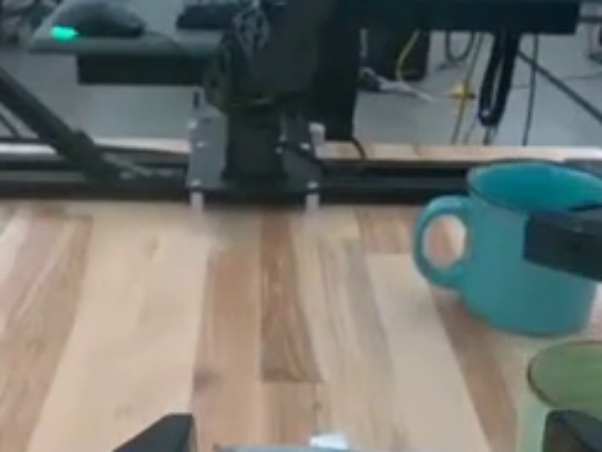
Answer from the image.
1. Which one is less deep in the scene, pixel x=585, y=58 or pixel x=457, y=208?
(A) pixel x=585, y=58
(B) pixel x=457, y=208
B
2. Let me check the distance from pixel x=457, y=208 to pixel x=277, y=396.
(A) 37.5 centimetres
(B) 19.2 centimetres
B
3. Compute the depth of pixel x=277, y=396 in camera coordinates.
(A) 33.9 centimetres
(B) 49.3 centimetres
B
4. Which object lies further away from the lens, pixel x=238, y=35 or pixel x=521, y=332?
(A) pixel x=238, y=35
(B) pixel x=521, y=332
A
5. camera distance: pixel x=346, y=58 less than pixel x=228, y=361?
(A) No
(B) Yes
A
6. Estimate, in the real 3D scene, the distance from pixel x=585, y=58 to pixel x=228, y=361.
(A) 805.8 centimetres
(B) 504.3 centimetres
B
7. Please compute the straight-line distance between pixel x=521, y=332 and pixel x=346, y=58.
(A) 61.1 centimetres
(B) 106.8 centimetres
A
